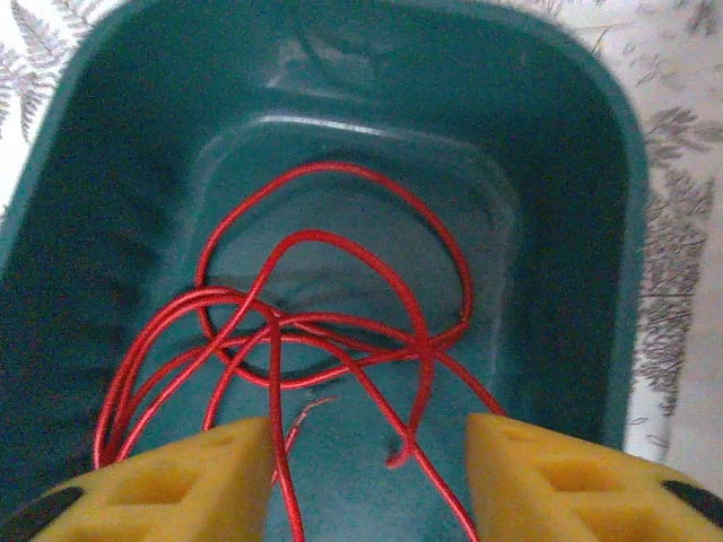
Measured in 3D, the distance from the surface at (486,85) to the teal tray at (565,226) is 5 cm.
A straight line from the surface at (623,233) to the surface at (517,522) would be 8 cm long.
A straight line from the surface at (170,282) to the surface at (520,359) would be 14 cm long.
Checking the surface at (517,522) against the surface at (486,85), the farther from the camera turns out to be the surface at (486,85).
Ranking the surface at (399,41) and the surface at (623,233) by depth, the farther comes out as the surface at (399,41).
Depth-wise, of the surface at (686,76) and the teal tray at (565,226), the nearer is the teal tray at (565,226).
The surface at (520,359) is at a depth of 16 cm.
The distance from the camera to the surface at (170,282) comes out to 17 cm.
